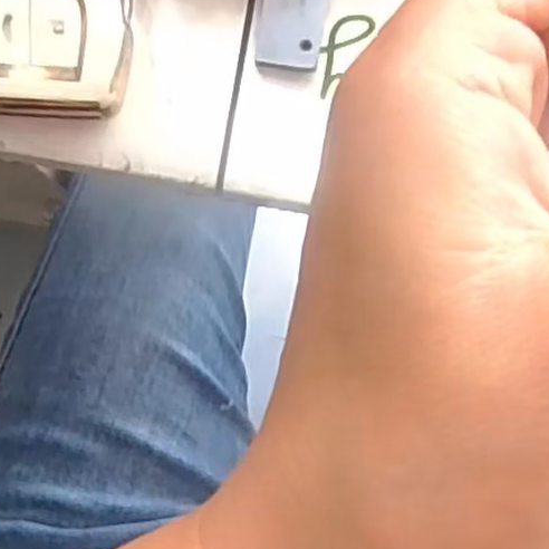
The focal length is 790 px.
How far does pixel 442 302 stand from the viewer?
96 millimetres

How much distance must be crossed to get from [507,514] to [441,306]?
2.7 centimetres

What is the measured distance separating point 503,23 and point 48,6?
0.457 ft

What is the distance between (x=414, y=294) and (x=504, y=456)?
0.87 inches

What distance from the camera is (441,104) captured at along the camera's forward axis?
9.8 cm

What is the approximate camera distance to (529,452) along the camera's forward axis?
0.304 feet

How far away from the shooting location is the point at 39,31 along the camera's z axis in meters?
0.203

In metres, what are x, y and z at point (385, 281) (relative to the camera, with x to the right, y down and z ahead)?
(0.014, 0.001, 0.098)

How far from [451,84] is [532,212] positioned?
0.062 feet

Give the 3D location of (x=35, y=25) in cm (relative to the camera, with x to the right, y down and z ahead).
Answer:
(-6.1, -6.3, 20.3)

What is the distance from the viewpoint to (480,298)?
0.312 ft

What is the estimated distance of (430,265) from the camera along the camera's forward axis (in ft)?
0.317

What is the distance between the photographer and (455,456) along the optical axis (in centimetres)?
9.5

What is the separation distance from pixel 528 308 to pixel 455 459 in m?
0.020

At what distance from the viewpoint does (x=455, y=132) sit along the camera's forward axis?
0.319ft

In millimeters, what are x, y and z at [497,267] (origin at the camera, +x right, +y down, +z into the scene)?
(27, -1, 96)

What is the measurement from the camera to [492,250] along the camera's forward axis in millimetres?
97
